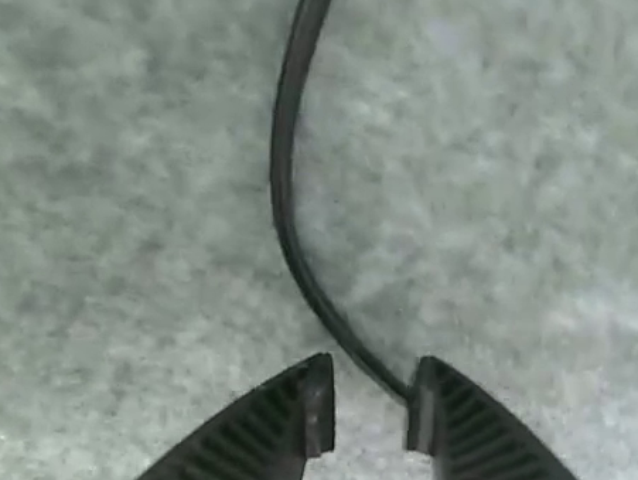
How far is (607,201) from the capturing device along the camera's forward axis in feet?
0.392

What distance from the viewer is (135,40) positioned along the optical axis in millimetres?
97

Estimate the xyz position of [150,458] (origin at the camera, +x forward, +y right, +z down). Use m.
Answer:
(0.132, -0.034, 0.044)

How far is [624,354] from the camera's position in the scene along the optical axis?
0.450 feet

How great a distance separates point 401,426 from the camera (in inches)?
5.43

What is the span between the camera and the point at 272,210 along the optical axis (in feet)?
0.367

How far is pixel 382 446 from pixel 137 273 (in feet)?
0.215

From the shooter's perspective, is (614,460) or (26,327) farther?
(614,460)

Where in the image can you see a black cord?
[282,164]

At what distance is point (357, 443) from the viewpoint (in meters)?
0.138

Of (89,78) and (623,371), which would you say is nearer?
(89,78)

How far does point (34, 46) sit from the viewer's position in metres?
0.096

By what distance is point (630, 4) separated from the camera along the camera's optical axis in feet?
0.338

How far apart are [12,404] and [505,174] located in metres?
0.100

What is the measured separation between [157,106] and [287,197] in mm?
25

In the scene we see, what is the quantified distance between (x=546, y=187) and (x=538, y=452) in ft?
0.160

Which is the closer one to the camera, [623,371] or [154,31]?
[154,31]

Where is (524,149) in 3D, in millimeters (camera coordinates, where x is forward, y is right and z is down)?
(112, 37, -16)
